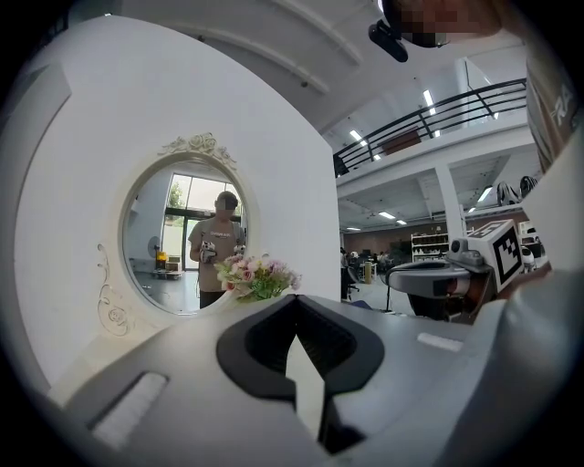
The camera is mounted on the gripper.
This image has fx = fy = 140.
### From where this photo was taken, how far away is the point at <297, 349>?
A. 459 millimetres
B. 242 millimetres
A

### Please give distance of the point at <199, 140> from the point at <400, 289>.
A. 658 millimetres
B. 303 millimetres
A

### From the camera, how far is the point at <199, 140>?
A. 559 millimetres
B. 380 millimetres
B

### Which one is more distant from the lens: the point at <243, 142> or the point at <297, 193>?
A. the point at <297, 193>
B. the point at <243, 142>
A

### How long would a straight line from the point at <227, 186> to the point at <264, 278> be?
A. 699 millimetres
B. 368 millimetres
B

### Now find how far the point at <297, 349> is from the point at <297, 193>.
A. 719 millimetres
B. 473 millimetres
A

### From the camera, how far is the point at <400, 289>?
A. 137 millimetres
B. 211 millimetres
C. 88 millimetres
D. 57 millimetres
A

